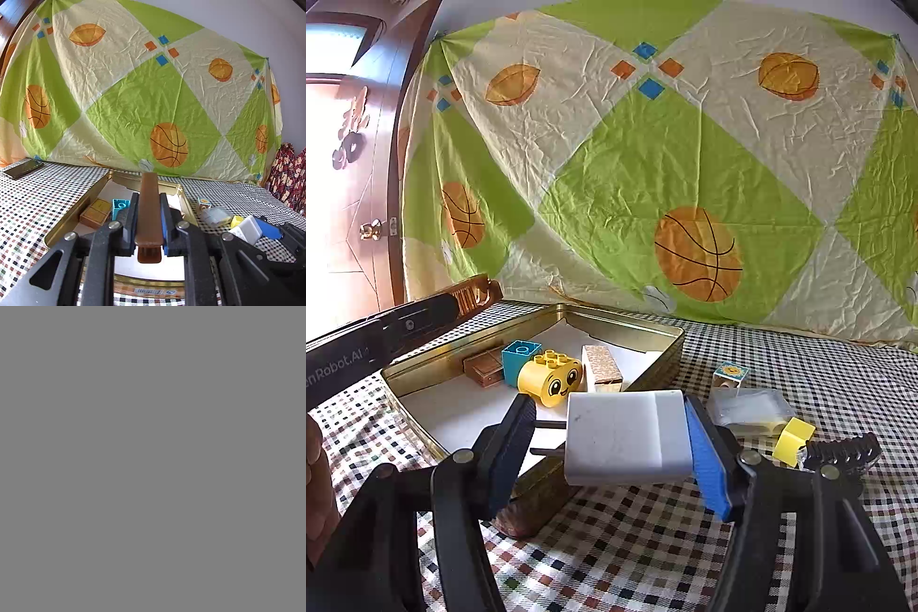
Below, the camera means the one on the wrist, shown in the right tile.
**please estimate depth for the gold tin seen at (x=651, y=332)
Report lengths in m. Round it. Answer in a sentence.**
The camera sees the gold tin seen at (x=651, y=332) at a depth of 0.36 m.

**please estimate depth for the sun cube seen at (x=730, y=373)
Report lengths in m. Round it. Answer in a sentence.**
The camera sees the sun cube seen at (x=730, y=373) at a depth of 0.28 m.

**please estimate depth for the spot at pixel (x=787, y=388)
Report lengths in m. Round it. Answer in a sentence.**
The camera sees the spot at pixel (x=787, y=388) at a depth of 0.30 m.

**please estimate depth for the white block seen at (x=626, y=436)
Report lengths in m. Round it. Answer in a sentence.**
The camera sees the white block seen at (x=626, y=436) at a depth of 0.10 m.

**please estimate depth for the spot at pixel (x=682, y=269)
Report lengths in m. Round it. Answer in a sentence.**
The camera sees the spot at pixel (x=682, y=269) at a depth of 0.48 m.

